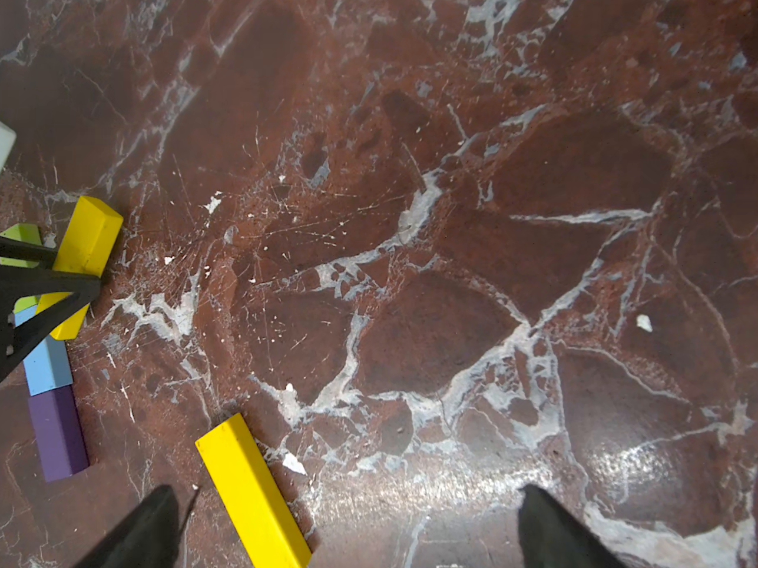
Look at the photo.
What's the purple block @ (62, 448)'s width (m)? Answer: 0.03 m.
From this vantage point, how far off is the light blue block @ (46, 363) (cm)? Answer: 29 cm.
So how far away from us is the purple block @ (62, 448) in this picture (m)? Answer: 0.29 m.
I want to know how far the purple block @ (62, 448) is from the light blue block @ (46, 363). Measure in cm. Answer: 6 cm.
